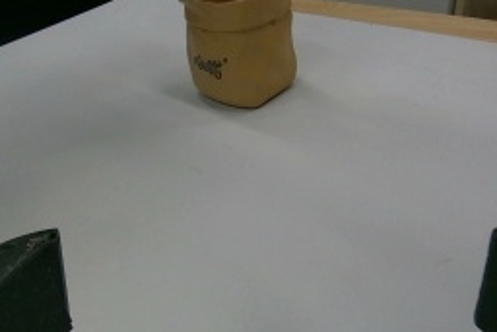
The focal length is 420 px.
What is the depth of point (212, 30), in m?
0.281
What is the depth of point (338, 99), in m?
0.304
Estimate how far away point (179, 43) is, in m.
0.446
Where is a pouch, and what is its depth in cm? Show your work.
Pixel: (239, 49)
Endpoints: (188, 47), (292, 39)
Span in the image = √((292 - 188)² + (47 - 39)²) = 104 px
Actual span ≈ 7.6 cm
Depth = focal length × actual span / span in the image = 420 × 7.6 / 104 = 30.7 cm
